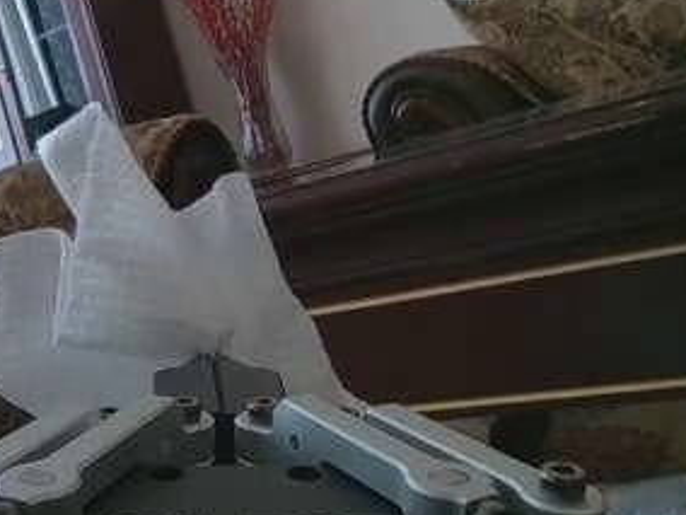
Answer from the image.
1. Between point [593, 199] and point [155, 151], what's closest to the camera?
point [593, 199]
2. Using depth, how far is point [423, 35] from point [334, 117] (meters)?
0.39
3. Compare the depth of point [187, 168] and point [334, 117]. Which is farther?
point [334, 117]
